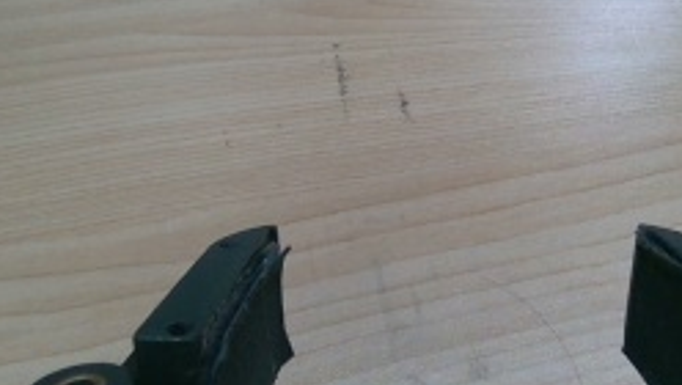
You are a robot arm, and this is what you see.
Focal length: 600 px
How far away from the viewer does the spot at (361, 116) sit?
0.216 meters

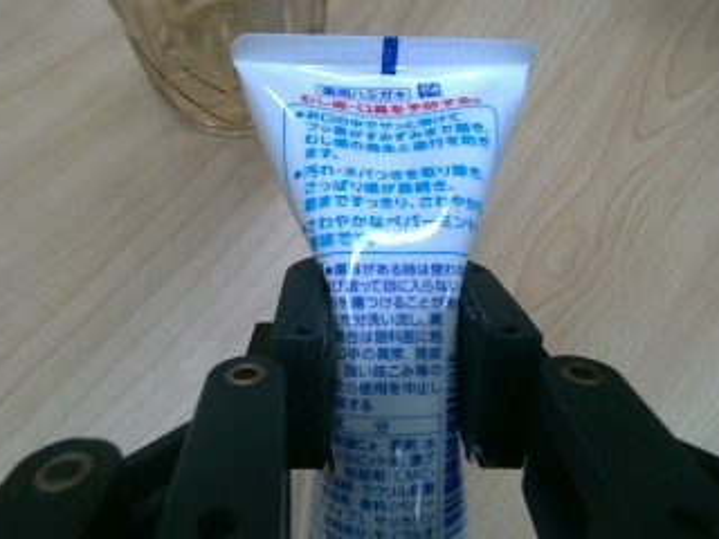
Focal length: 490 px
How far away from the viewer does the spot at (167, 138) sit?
0.192 meters

